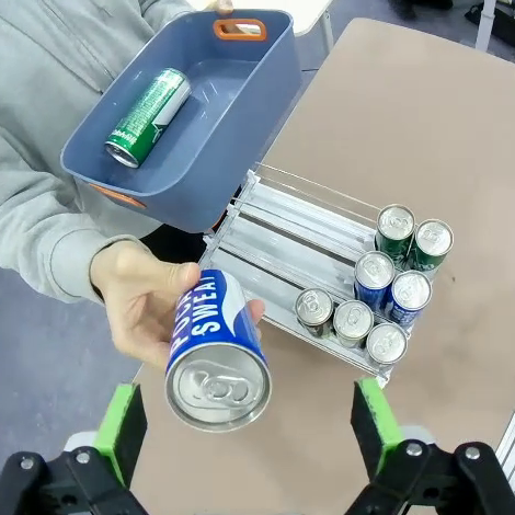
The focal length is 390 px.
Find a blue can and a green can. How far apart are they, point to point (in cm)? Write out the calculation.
Blue can: pixel (412, 290), depth ~ 46.3 cm
Green can: pixel (395, 219), depth ~ 49.9 cm
Difference in the image plane ~ 9.3 cm
Depth difference = 49.9 - 46.3 = 3.6 cm
Distance = sqrt(difference in the image plane**2 + depth difference**2) = sqrt(9.3**2 + 3.6**2) = 10.0 cm
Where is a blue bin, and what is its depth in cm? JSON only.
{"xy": [199, 178], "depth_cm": 36.1}
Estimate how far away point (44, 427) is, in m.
1.63
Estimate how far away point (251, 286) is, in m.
0.67
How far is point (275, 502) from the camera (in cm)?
54.5
